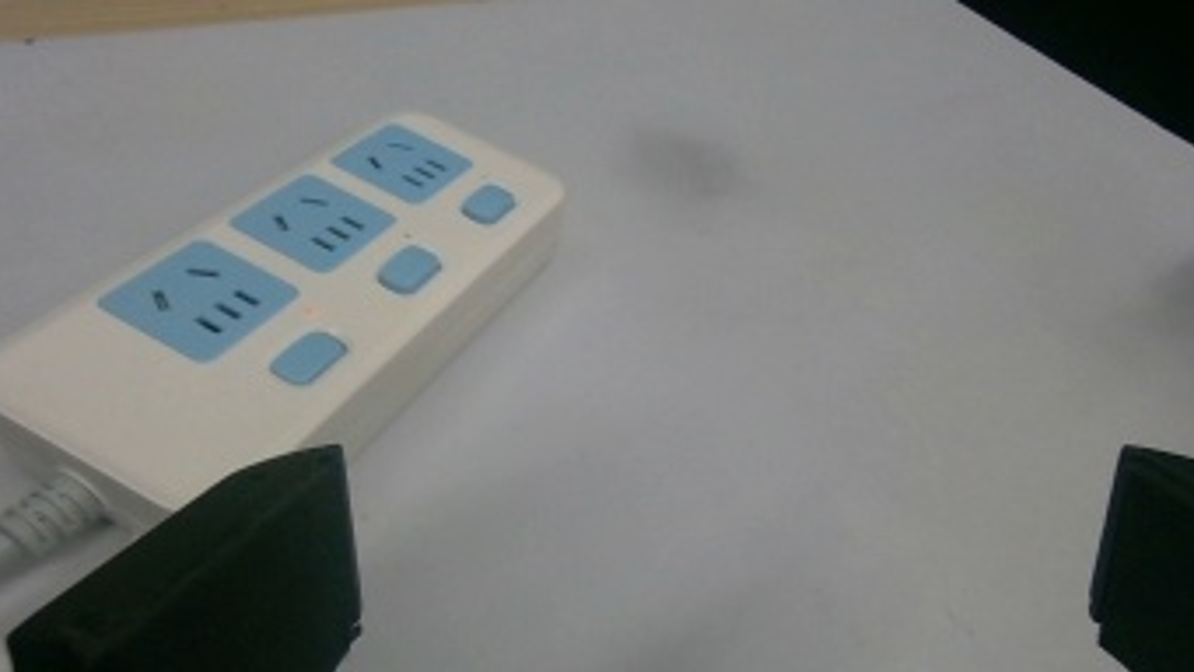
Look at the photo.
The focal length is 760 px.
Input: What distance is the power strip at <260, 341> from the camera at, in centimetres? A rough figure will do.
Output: 19 cm
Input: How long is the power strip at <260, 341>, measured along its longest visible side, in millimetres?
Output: 168 mm
